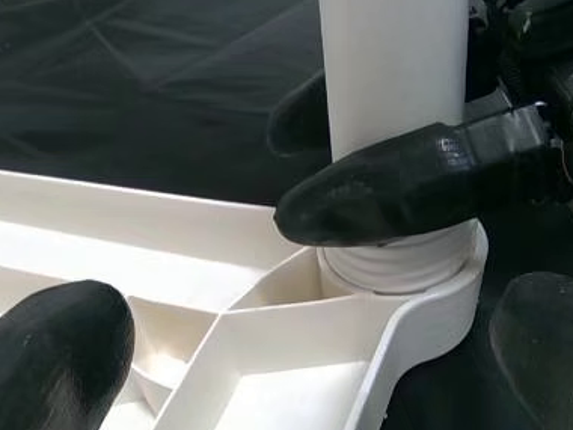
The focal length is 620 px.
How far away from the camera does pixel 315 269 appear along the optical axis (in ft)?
0.624

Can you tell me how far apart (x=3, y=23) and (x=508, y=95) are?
0.433 metres

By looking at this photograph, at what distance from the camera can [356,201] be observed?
15.9 cm

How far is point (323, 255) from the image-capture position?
18.4 centimetres

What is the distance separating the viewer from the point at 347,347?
0.181 metres

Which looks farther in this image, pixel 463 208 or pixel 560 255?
pixel 560 255

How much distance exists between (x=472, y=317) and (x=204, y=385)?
8.4cm

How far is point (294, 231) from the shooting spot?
0.573 ft

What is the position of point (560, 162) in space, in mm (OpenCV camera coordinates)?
(68, -13, 157)

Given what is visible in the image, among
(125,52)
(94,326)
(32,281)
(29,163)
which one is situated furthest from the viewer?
(125,52)

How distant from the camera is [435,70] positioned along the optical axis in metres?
0.156

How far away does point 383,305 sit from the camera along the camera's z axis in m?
0.172

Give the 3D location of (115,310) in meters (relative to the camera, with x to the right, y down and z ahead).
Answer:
(-0.027, 0.015, 0.094)

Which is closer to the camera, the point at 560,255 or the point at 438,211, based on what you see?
the point at 438,211

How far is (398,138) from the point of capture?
16.1cm

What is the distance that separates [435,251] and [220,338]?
0.214 feet

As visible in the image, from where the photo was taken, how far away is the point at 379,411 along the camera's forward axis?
0.164 m

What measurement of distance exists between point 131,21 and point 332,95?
34.2 cm

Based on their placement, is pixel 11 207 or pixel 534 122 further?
pixel 11 207

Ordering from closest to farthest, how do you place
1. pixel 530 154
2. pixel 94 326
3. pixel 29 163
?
1. pixel 94 326
2. pixel 530 154
3. pixel 29 163

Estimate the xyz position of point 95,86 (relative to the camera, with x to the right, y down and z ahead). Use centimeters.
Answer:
(-11.8, -7.9, 38.1)

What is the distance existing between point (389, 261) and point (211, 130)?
167mm

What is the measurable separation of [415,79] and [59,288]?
0.103 meters
